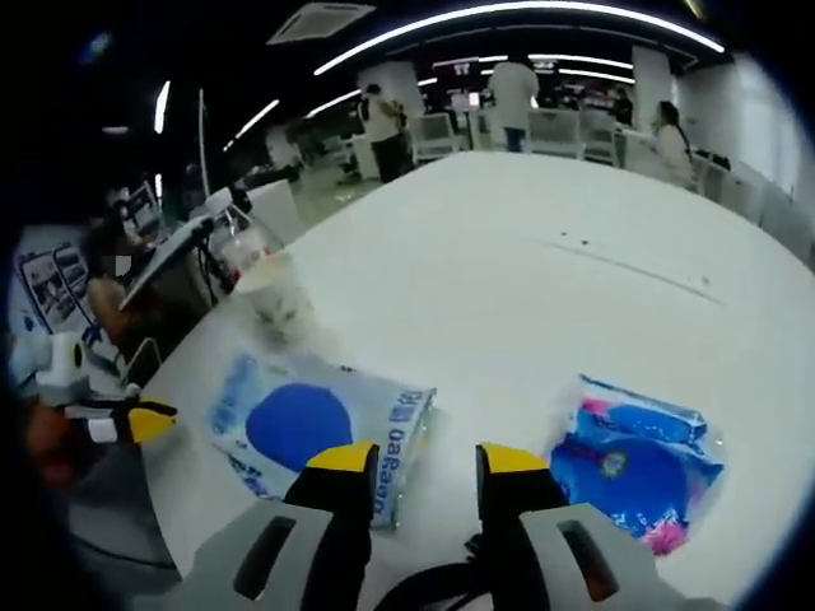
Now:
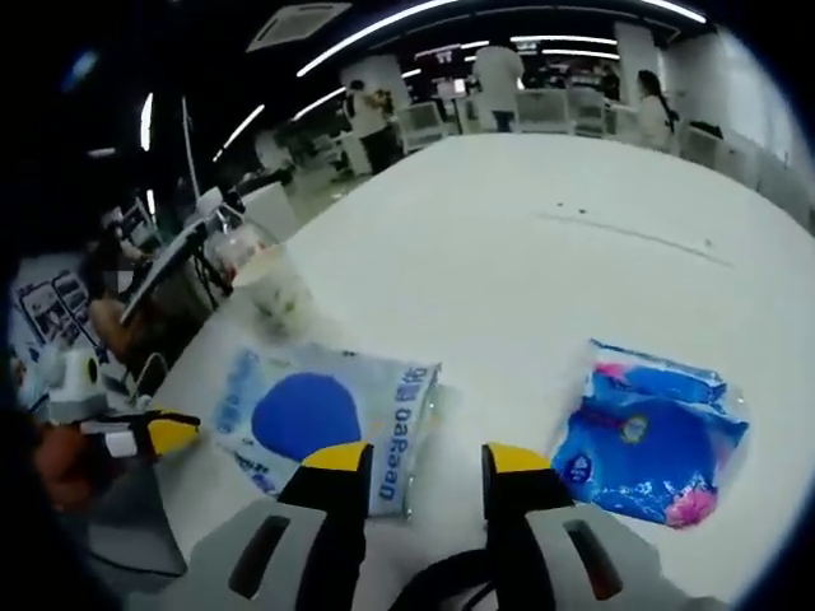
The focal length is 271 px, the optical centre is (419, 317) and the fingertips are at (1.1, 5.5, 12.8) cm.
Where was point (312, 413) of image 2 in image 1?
[307, 423]
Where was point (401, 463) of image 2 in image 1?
[392, 480]
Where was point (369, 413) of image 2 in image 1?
[364, 429]
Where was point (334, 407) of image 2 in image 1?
[329, 420]
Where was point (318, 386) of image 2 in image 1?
[314, 398]
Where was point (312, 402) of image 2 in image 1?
[308, 413]
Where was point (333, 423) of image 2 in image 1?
[327, 435]
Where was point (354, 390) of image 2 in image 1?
[350, 405]
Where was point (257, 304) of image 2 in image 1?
[259, 311]
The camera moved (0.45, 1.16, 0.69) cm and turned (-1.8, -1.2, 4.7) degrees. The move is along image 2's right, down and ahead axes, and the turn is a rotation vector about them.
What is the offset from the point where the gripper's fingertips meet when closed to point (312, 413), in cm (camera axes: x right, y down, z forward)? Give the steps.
In image 1: (307, 423)
Lens distortion: too large to triangulate
Estimated depth ~ 18.6 cm
Right of the camera ~ -8.1 cm
Down from the camera ~ 7.3 cm
From the fingertips = (right, down, depth) - fingertips = (-8.1, 7.3, 18.6) - (1.1, 5.5, 12.8) = (-9.2, 1.8, 5.8) cm
Between the fingers? no
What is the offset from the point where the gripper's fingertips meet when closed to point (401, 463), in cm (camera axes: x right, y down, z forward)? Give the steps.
In image 1: (392, 480)
Lens distortion: noticeable, but triangulation still works here
Corrected for the turn = (392, 480) rotated by (1.8, 1.2, -4.7) degrees = (411, 470)
Disparity in x = 411 - 401 = 10 px
Pixels from centre = 411 - 419 = -8 px
Depth = (focal length * move right - pixels from centre * move ahead) / disparity = (271 * 0.45 - (-8) * 0.69) / 10 = (121.95 - (-5.52)) / 10 = 127.47 / 10 = 12.7 cm
Right of the camera ~ -0.9 cm
Down from the camera ~ 7.6 cm
From the fingertips = (right, down, depth) - fingertips = (-0.9, 7.6, 12.7) - (1.1, 5.5, 12.8) = (-2.0, 2.1, -0.1) cm
Between the fingers? no
